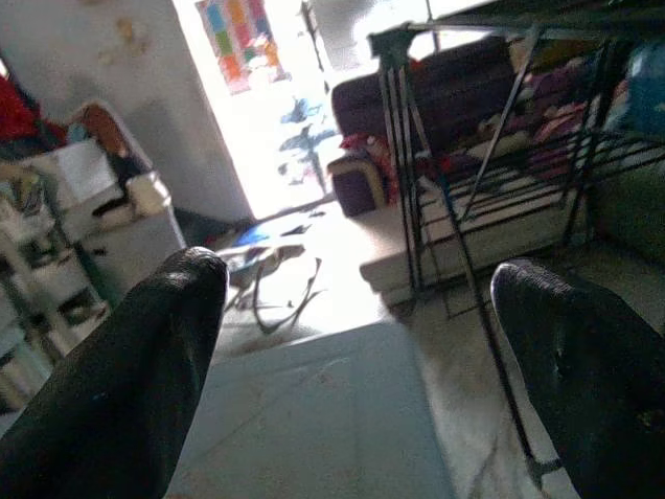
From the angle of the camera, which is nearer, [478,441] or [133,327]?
[133,327]

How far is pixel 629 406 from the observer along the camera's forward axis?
0.201 ft

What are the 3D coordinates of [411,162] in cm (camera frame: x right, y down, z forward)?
(20.9, -23.0, 112.3)

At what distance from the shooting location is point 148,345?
6.4cm

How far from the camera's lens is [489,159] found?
0.717 m

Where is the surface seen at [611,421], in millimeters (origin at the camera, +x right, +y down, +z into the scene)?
(43, 26, 65)

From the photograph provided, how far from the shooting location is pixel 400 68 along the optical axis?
35.24 inches

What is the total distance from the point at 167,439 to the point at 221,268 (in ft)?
0.134

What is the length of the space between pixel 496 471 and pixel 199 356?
101.8cm

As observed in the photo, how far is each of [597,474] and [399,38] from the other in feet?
3.098

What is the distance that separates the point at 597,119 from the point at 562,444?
133.1 centimetres

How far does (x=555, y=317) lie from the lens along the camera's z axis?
0.077 meters

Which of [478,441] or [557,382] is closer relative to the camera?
[557,382]

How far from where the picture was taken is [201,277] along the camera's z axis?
3.34 inches

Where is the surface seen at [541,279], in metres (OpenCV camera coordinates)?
(0.042, 0.006, 0.085)

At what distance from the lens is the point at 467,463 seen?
93.9 cm

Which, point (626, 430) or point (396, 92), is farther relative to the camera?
point (396, 92)

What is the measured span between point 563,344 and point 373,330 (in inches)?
7.22

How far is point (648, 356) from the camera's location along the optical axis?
2.43 inches

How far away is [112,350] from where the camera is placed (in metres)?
0.063

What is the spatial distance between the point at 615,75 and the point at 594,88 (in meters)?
0.056

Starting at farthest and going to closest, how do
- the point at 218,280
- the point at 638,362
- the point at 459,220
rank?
the point at 459,220
the point at 218,280
the point at 638,362

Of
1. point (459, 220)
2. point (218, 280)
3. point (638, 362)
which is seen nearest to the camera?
point (638, 362)
